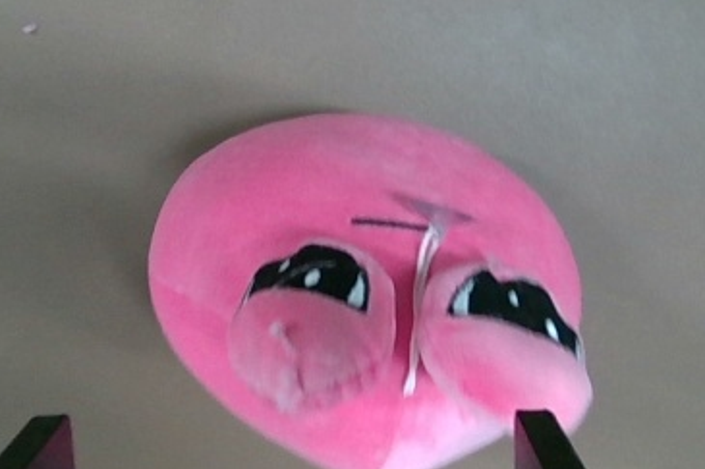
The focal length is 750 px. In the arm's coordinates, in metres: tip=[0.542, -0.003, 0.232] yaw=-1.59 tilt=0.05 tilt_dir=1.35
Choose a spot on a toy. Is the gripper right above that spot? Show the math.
Toy: pixel (360, 249)
Where the gripper would land: (309, 363)
Offset right in the image: about 0.013 m
Offset up in the image: about 0.019 m
Image right, in the arm's axes = (cos(yaw), sin(yaw)) = (cos(-1.59), sin(-1.59)) = (-0.019, -1.000)
Image up, in the arm's axes = (-sin(yaw), cos(yaw)) = (1.000, -0.019)
Move = offset right * image right + offset up * image up = 0.013 * (-0.019, -1.000) + 0.019 * (1.000, -0.019) = (0.019, -0.013) m
Target = tip + move = (0.542, -0.003) + (0.019, -0.013) = (0.561, -0.016) m
Distance to move = sqrt(0.019^2 + (-0.013)^2) = 0.023 m
Lined up (within 0.02 m)? 0.023 >= 0.02, so no
